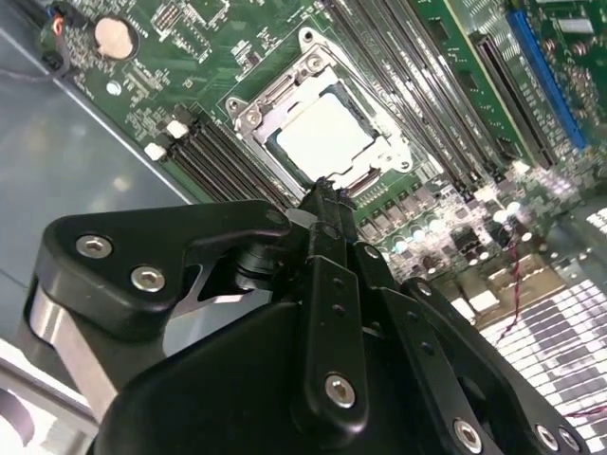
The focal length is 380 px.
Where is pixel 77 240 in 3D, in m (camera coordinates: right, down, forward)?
(-0.041, 0.003, 0.069)

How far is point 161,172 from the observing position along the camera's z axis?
236mm

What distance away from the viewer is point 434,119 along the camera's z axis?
21.7 centimetres

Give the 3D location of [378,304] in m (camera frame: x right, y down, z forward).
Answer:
(0.020, 0.020, 0.098)

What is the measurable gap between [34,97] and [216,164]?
9.9 cm

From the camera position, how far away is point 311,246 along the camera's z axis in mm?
109

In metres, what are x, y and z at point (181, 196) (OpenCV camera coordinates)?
(-0.077, -0.019, 0.242)

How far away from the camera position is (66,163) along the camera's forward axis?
0.599 ft

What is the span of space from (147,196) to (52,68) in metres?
0.09

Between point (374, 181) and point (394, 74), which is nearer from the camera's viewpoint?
point (394, 74)

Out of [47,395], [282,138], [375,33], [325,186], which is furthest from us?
[282,138]

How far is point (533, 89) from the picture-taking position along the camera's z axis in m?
0.21

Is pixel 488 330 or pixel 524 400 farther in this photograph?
pixel 488 330

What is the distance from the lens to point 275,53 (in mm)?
203

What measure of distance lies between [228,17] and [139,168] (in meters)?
0.10

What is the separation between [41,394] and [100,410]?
78mm

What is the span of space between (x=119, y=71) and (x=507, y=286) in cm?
28.1

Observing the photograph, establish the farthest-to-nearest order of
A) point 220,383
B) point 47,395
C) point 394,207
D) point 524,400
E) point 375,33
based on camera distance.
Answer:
point 394,207 → point 375,33 → point 47,395 → point 524,400 → point 220,383

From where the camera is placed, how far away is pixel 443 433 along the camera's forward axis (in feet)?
0.20

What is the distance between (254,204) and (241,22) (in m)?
0.13

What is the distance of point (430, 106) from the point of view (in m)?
0.21

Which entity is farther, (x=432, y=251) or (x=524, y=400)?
(x=432, y=251)

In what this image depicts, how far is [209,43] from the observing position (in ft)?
0.66
